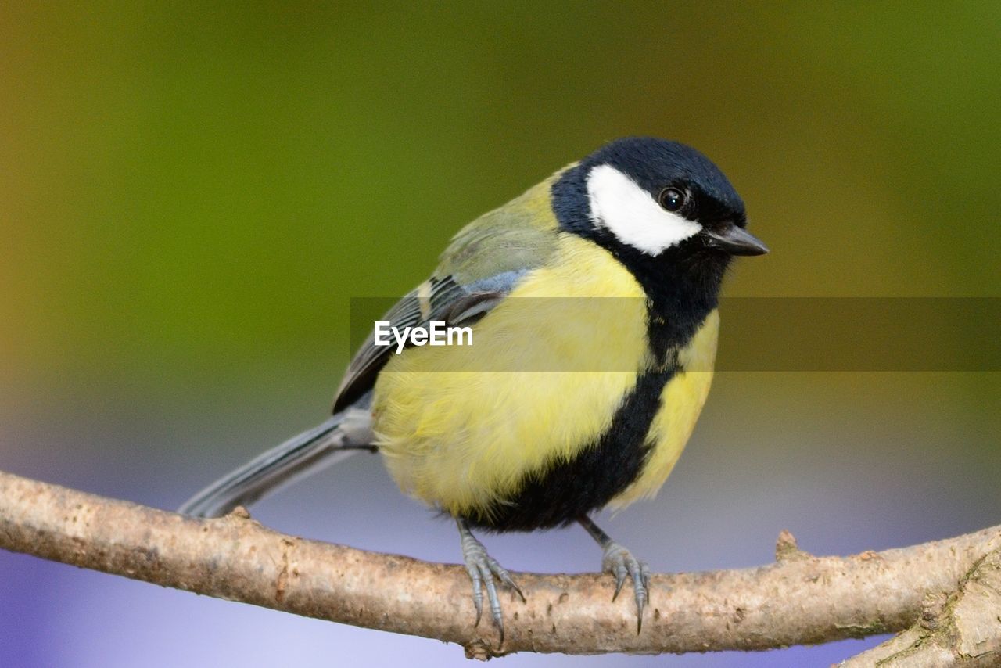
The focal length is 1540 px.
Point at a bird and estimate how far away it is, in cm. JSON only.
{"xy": [543, 361], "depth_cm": 24.2}
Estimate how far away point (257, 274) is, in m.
0.353
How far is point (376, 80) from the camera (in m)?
0.355
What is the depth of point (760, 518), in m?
0.362
